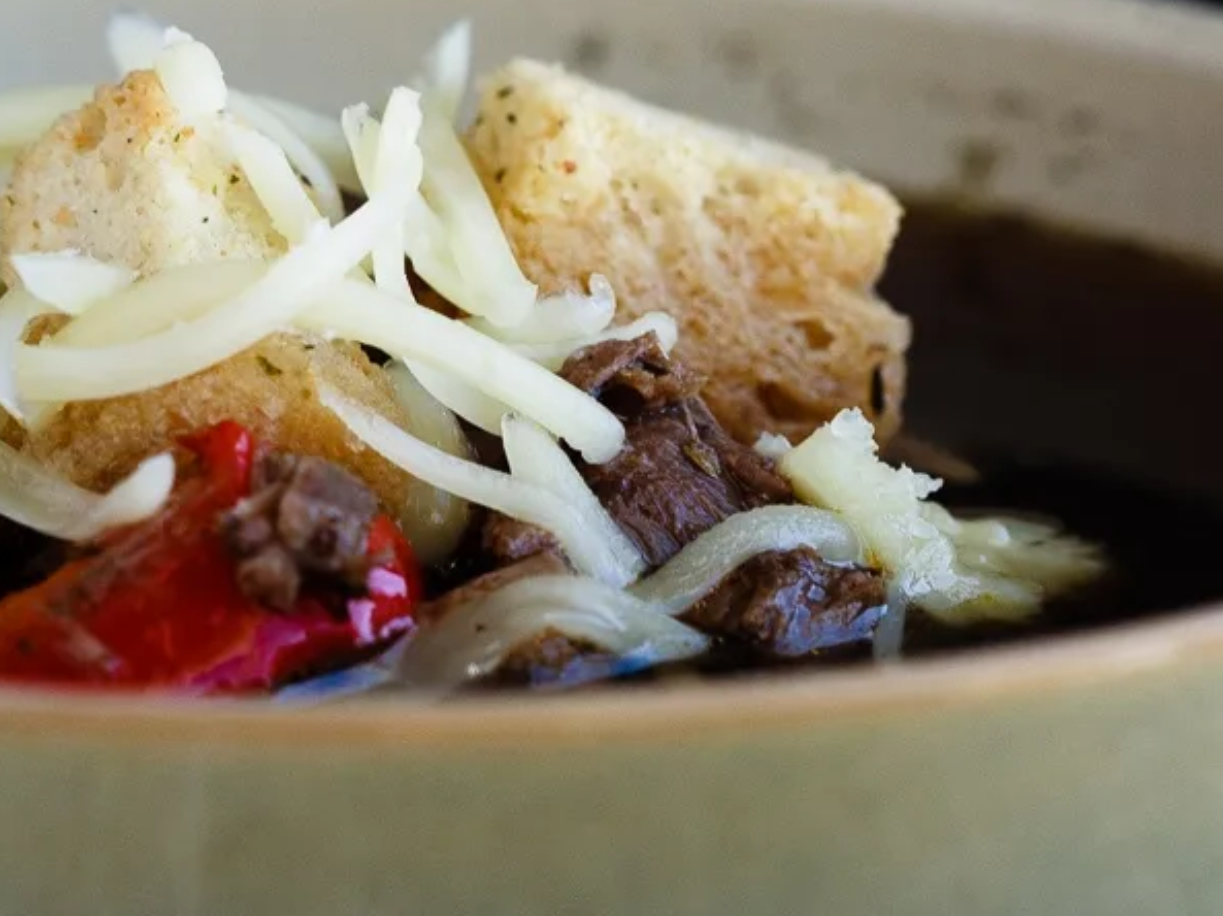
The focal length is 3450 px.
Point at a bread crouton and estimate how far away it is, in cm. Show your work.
Pixel: (704, 242)
Edges: (481, 97), (902, 374)
Span in pixels = √((902 - 481)² + (374 - 97)²) = 504 px
Physical span ≈ 3.3 cm
Distance from the camera = focal length × physical span / span in pixels = 3450 × 3.3 / 504 = 22.6 cm
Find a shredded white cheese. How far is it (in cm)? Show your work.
Pixel: (496, 492)
Edges: (322, 401), (640, 570)
Span in pixels = √((640 - 322)² + (570 - 401)²) = 360 px
Physical span ≈ 2.0 cm
Distance from the camera = focal length × physical span / span in pixels = 3450 × 2.0 / 360 = 19.2 cm
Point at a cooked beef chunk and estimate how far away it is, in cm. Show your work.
Pixel: (710, 492)
Edges: (582, 351), (830, 644)
Span in pixels = √((830 - 582)² + (644 - 351)²) = 384 px
Physical span ≈ 2.2 cm
Distance from the camera = focal length × physical span / span in pixels = 3450 × 2.2 / 384 = 19.8 cm
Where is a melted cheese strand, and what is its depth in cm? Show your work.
Pixel: (217, 320)
Edges: (31, 399), (415, 184)
Span in pixels = √((415 - 31)² + (399 - 184)²) = 440 px
Physical span ≈ 2.4 cm
Distance from the camera = focal length × physical span / span in pixels = 3450 × 2.4 / 440 = 18.8 cm
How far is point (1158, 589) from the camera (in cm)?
21.4
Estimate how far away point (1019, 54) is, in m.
0.285
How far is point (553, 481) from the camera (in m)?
0.192
